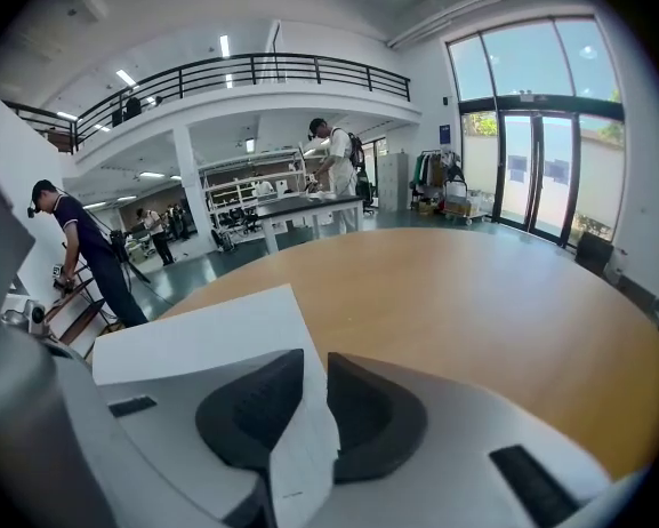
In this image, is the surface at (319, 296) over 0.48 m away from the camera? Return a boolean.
False

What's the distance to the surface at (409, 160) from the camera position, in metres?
Roughly 4.068 m

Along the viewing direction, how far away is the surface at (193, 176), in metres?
Roughly 2.132 m

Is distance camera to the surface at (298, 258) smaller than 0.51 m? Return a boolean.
True

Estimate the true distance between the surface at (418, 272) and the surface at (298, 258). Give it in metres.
Roughly 0.245 m

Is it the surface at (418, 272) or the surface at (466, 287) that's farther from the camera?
The surface at (418, 272)

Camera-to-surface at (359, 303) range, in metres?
Roughly 0.241 m

